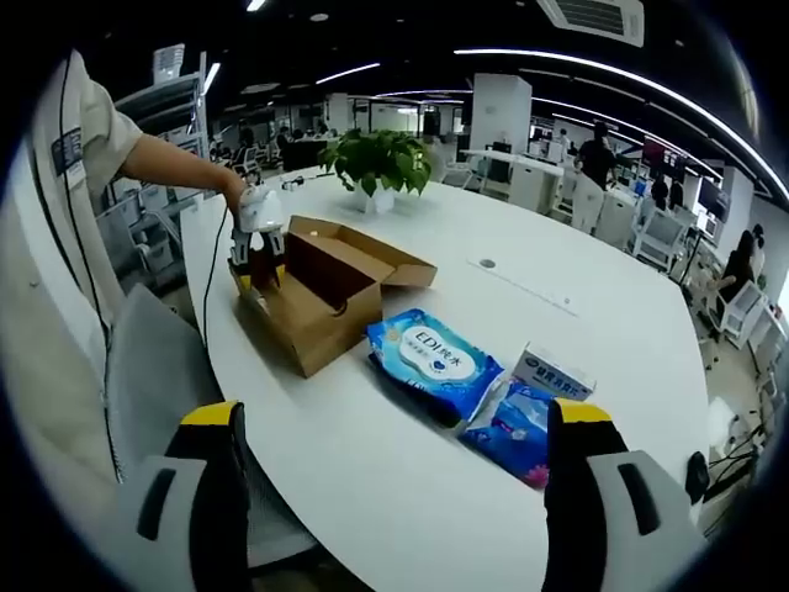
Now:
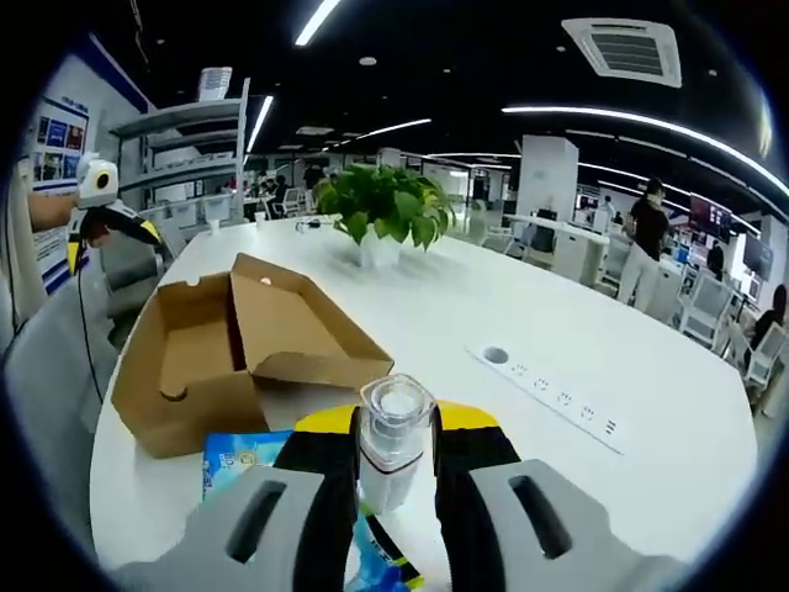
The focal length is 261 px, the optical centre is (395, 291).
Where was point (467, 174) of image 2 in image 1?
[416, 110]
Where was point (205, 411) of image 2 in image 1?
[353, 316]
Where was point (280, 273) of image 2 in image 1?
[324, 226]
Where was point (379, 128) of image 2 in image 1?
[326, 77]
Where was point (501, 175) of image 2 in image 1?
[451, 109]
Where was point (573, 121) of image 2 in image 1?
[527, 62]
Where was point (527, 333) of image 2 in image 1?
[503, 249]
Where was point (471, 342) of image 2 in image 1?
[469, 256]
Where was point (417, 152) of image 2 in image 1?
[365, 94]
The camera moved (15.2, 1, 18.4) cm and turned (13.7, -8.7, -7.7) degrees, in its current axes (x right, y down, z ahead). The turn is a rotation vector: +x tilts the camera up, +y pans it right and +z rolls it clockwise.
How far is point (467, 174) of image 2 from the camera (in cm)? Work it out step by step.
In image 1: (416, 110)
Lens distortion: too large to triangulate
Estimated depth ≈ 542.8 cm
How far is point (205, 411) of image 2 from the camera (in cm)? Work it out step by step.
In image 1: (353, 316)
Lens distortion: too large to triangulate
Estimated depth ≈ 16.4 cm
